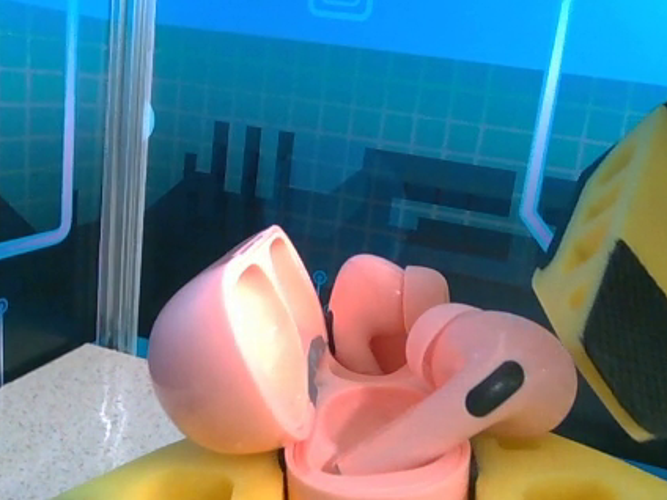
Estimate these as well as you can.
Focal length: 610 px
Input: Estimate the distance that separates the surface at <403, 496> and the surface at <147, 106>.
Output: Around 77.5 cm, point to point.
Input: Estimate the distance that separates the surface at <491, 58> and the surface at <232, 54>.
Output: Around 30.7 cm, point to point.
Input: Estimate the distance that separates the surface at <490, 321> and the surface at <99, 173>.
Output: Around 77.4 cm, point to point.
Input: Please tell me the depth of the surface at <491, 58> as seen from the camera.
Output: Roughly 64.2 cm from the viewpoint.
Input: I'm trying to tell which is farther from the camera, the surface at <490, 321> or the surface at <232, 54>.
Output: The surface at <232, 54> is further away.
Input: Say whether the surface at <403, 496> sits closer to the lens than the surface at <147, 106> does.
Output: yes
